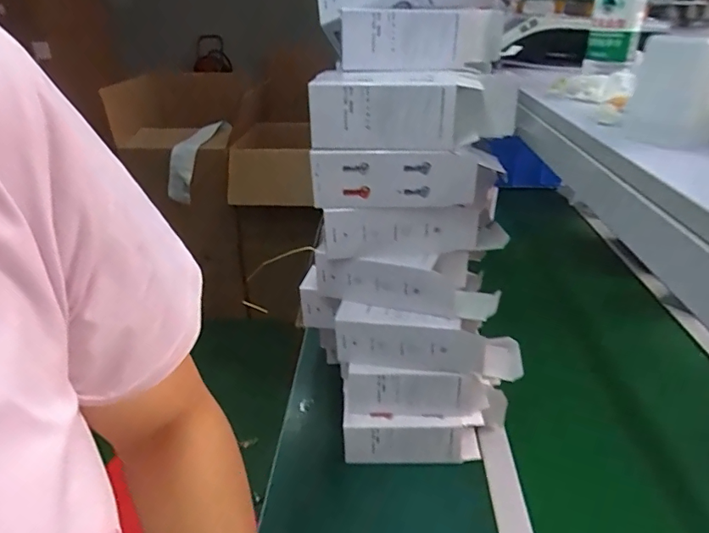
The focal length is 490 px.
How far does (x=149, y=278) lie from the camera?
25.9 cm

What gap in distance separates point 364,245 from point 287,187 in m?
1.871

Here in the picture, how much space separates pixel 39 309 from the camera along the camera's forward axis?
19.7 centimetres

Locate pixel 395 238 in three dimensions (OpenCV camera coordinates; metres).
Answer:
(0.051, -0.034, 0.614)

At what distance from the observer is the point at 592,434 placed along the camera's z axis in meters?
0.800

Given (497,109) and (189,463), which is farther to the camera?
(497,109)

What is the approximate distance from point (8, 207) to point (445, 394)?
22.81 inches

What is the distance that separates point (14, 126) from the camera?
17.8 cm

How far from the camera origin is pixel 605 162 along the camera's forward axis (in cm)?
40.6

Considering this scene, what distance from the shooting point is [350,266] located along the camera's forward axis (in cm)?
66.0

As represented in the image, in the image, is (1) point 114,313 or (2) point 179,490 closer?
(1) point 114,313

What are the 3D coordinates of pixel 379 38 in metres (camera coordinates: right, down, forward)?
(0.032, -0.294, 0.636)

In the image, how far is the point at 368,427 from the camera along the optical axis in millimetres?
686

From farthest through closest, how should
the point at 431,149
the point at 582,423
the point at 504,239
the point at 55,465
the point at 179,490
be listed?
the point at 582,423
the point at 504,239
the point at 431,149
the point at 179,490
the point at 55,465

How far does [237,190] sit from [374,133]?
2.148 meters

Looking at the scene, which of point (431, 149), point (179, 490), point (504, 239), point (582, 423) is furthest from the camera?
point (582, 423)

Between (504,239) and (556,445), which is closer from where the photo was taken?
(504,239)

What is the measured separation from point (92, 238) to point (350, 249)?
44.4 centimetres

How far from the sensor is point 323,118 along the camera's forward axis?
0.571 m

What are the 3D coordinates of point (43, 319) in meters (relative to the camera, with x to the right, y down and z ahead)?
(-0.126, 0.021, 0.199)

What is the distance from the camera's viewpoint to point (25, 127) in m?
0.182

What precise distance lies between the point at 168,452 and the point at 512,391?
2.279 ft

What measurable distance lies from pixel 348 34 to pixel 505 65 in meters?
0.324
